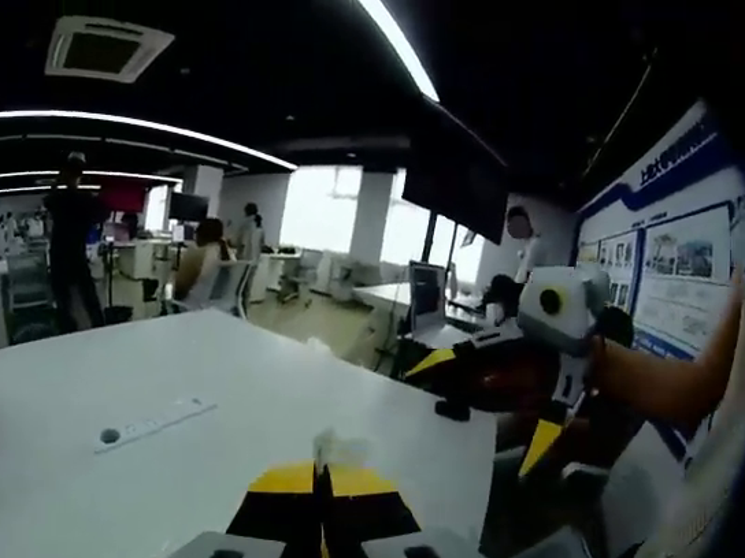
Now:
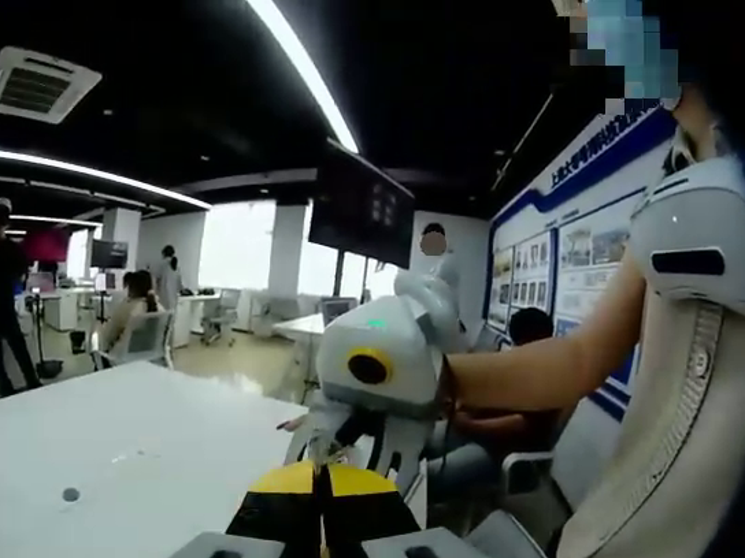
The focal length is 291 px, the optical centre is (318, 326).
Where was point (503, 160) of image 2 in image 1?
[593, 149]
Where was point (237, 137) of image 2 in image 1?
[323, 99]
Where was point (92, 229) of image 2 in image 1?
[172, 184]
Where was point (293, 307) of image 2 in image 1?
[375, 273]
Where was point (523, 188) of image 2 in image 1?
[613, 180]
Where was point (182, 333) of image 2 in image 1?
[259, 289]
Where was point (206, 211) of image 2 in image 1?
[290, 172]
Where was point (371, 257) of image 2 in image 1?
[463, 231]
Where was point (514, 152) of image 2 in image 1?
[605, 141]
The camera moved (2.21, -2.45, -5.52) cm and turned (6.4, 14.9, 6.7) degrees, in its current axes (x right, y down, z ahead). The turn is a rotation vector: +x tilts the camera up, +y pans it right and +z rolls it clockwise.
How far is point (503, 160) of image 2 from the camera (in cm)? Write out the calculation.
Same point in image 1: (593, 149)
Lens distortion: too large to triangulate
Estimated depth ≈ 241.4 cm
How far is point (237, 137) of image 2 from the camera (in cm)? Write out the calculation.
Same point in image 1: (323, 99)
Lens distortion: too large to triangulate
Estimated depth ≈ 294.6 cm
